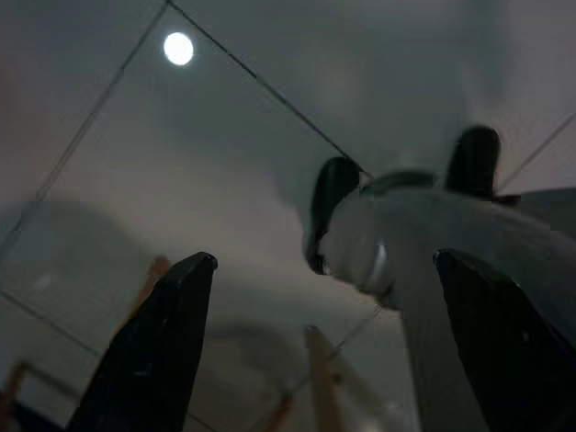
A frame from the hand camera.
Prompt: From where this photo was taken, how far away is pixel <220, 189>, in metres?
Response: 0.628m

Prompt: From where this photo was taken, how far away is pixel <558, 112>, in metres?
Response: 0.595m

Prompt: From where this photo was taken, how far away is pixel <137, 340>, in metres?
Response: 0.073m

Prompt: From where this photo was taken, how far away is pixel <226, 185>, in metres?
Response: 0.626m

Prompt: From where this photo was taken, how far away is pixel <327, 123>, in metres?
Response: 0.598m

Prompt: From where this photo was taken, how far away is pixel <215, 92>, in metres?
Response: 0.582m

